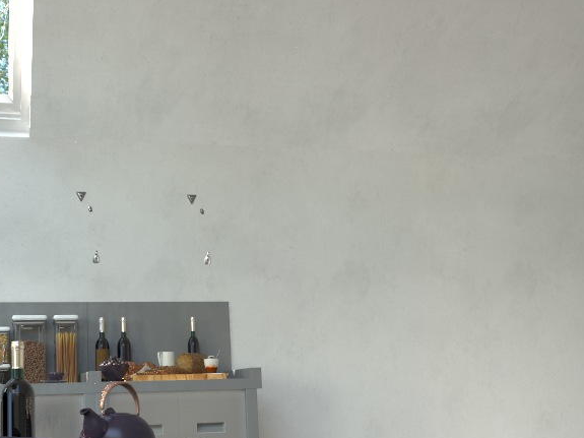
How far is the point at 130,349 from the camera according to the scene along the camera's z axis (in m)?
4.52

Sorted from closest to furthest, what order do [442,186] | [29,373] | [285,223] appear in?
1. [29,373]
2. [285,223]
3. [442,186]

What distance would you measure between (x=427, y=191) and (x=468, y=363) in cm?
103

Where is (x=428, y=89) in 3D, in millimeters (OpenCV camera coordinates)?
(770, -725, 5142)

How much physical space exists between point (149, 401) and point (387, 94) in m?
2.22

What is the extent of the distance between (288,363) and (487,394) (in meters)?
1.21

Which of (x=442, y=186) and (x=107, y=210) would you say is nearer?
(x=107, y=210)

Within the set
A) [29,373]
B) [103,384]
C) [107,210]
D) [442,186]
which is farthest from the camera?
[442,186]

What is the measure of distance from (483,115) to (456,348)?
1372 mm

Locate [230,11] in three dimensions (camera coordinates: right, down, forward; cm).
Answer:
(-31, -105, 455)

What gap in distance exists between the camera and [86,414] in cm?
225

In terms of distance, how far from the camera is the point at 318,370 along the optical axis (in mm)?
4919

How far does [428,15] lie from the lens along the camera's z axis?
15.9 ft

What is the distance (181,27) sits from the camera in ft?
14.9

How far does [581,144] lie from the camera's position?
223 inches

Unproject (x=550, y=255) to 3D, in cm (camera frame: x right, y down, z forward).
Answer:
(156, 23, 555)

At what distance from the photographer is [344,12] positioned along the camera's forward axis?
4.72 metres

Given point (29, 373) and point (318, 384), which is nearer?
point (29, 373)

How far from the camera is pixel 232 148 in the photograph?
5.02 metres

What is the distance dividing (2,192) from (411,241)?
2.33 meters

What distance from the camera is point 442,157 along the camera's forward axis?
544 cm

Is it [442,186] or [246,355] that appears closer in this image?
[246,355]

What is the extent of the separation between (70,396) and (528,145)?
3.20m
